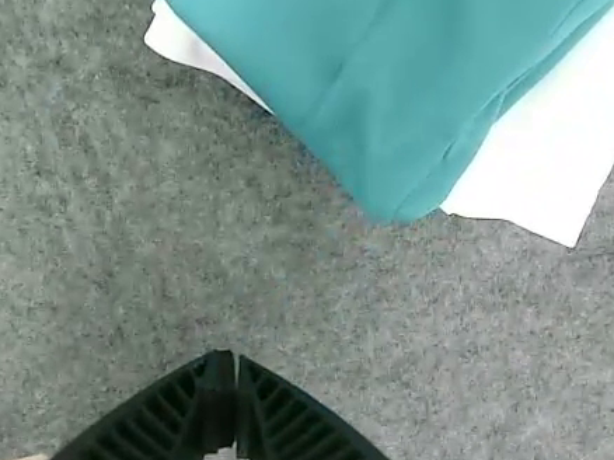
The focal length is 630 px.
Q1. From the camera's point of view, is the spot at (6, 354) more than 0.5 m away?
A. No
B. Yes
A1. A

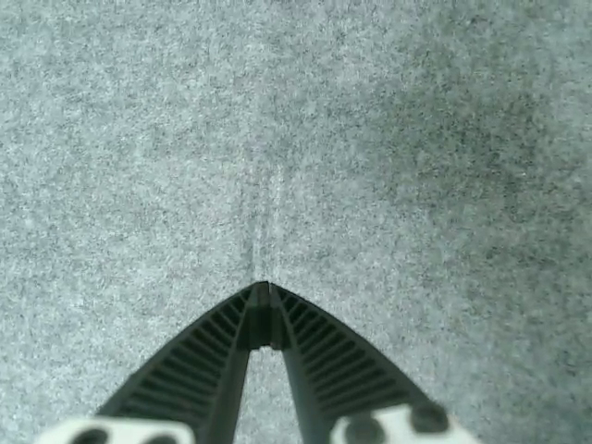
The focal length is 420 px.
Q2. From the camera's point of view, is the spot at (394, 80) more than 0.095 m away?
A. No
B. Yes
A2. B

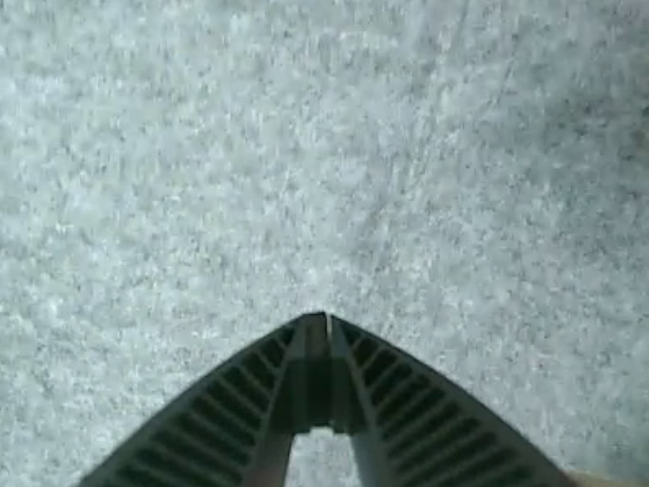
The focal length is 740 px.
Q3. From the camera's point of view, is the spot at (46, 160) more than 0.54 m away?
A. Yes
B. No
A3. B

